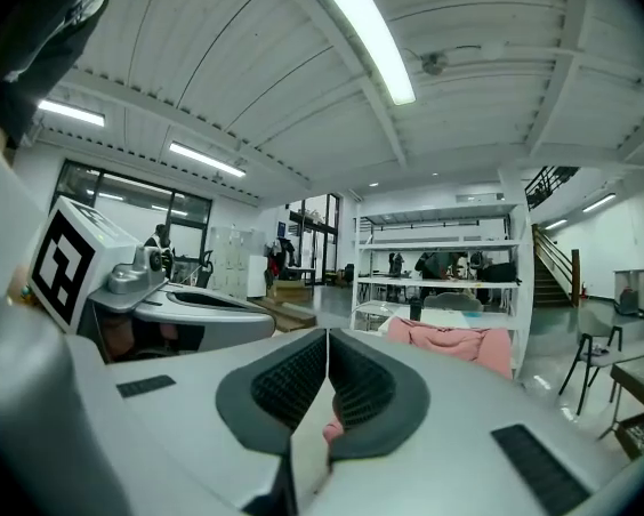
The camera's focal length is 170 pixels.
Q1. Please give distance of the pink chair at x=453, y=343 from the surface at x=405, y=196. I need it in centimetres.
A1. Approx. 482.5 centimetres

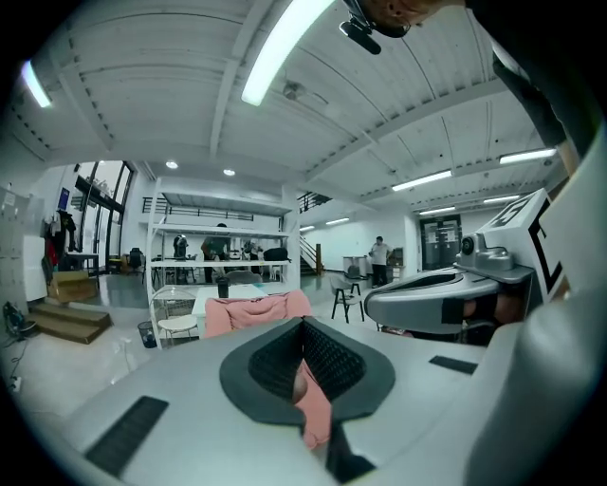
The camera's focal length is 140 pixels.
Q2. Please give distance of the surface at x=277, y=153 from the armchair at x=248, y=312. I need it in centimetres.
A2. Approx. 259.9 centimetres

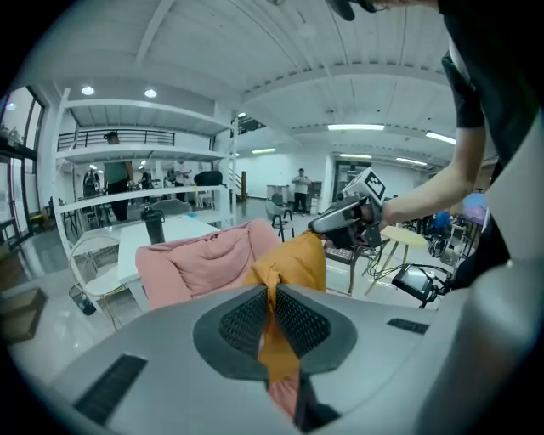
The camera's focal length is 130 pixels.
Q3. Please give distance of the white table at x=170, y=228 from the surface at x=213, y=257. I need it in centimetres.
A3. Approx. 59.4 centimetres

